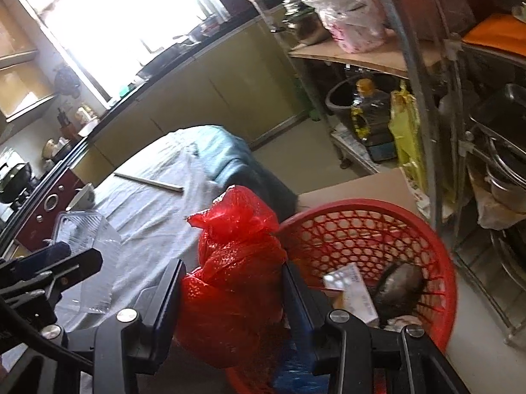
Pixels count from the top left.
### Does the red plastic bag located at (231,297) span less than 2 centimetres in width?
A) Yes B) No
B)

### Moving the red basket located at (369,233) so it sits at the red plastic bag located at (231,297): farther from the camera, or closer to the camera?
A) closer B) farther
A)

### To reach the red plastic bag located at (231,297), does the red basket located at (369,233) need to go left or right, judging by the image?
A) right B) left
B)

